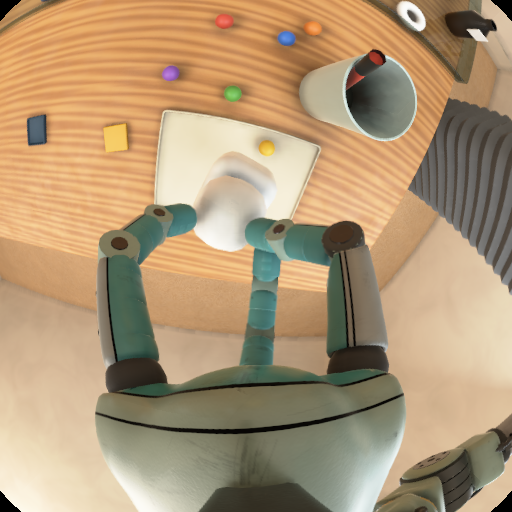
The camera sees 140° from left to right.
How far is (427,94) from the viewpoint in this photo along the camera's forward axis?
0.19 m

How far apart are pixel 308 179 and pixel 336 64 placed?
0.18m

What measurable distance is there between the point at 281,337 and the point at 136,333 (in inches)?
91.18

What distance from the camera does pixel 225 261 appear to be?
39.1 centimetres

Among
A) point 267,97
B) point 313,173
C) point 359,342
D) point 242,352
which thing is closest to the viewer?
point 359,342

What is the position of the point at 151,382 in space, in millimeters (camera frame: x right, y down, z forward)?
(-27, 33, 43)

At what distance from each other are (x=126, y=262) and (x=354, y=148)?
0.32m

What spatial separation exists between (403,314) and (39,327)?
3566mm

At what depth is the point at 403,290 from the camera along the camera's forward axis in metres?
1.54

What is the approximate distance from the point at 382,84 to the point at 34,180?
558 millimetres

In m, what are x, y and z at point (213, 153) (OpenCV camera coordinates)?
(-0.058, -0.139, 0.256)

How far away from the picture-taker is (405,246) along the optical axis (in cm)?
144.4

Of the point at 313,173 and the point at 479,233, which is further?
the point at 479,233

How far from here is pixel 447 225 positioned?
45.28 inches

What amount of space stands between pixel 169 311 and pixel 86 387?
1.11m

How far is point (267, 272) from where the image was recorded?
0.13 meters

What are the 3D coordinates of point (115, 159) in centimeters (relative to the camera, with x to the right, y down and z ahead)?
(-20.9, -14.4, 23.9)

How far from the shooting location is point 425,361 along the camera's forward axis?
1124 millimetres

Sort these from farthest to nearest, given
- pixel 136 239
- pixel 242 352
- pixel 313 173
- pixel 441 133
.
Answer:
1. pixel 441 133
2. pixel 313 173
3. pixel 242 352
4. pixel 136 239

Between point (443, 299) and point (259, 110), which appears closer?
point (259, 110)

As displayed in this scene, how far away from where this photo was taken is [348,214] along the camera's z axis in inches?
13.46

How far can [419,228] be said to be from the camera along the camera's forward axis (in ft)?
4.35

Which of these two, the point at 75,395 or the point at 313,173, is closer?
the point at 313,173
